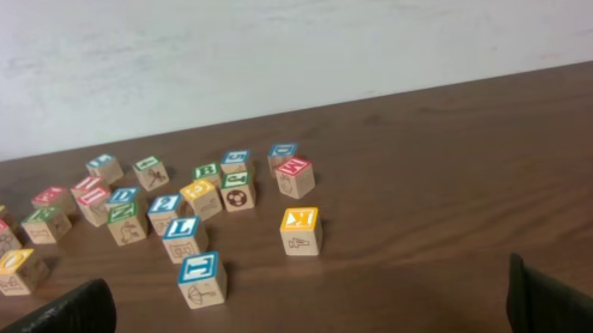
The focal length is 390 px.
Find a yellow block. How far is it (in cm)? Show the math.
Position in the image: (300, 230)
Endpoints: (300, 207), (300, 255)
Size in the image = 255 - 207 = 48 px
Actual size: about 4.2 cm
Distance from the camera = focal length * actual size / size in the image = 390 * 4.2 / 48 = 34.1 cm
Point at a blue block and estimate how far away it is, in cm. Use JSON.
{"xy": [200, 273], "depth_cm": 30.3}
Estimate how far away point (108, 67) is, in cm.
57.9
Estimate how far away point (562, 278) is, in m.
0.280
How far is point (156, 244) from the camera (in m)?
0.391
